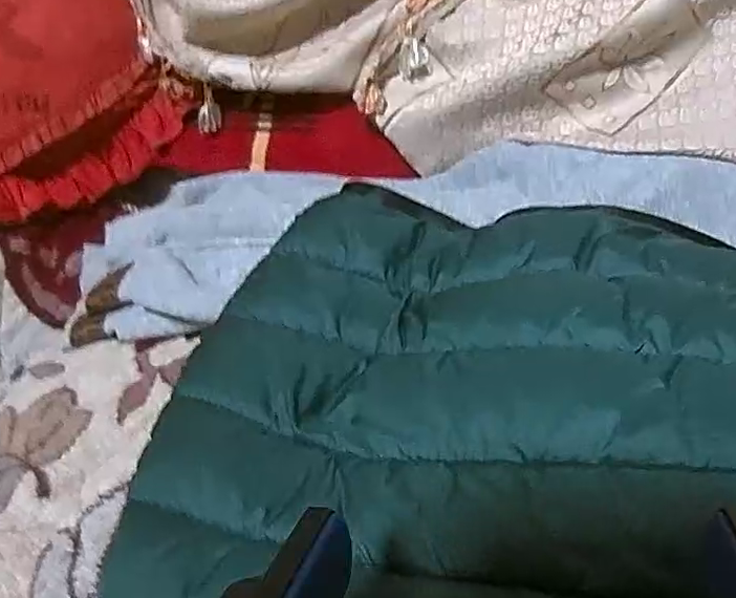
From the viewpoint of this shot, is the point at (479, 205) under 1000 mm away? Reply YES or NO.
YES
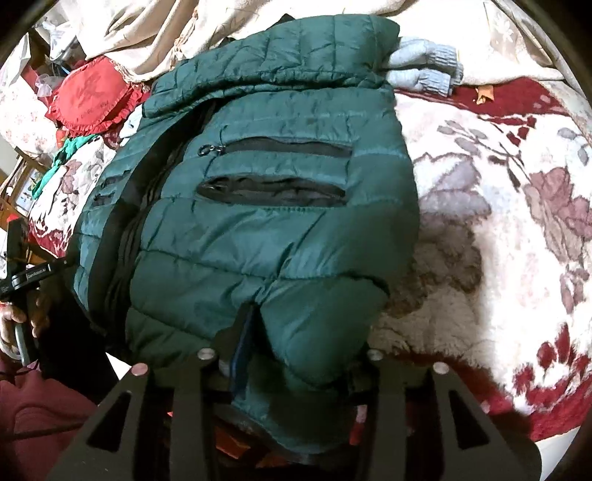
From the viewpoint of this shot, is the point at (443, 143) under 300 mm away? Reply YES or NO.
YES
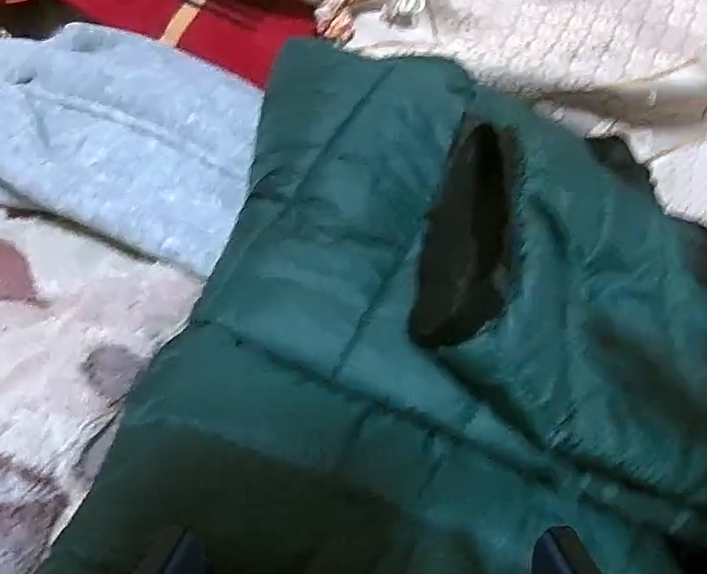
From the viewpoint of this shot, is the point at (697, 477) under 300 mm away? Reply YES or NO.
YES
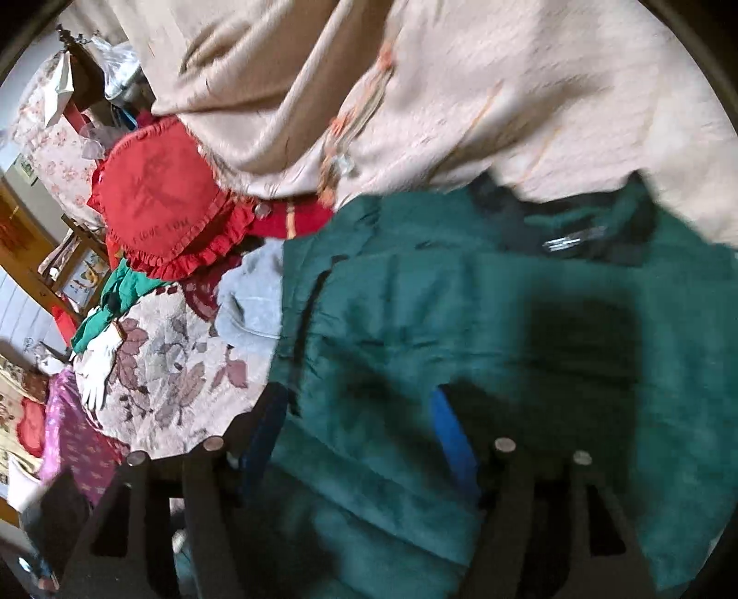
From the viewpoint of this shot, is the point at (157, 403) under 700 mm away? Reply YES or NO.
YES
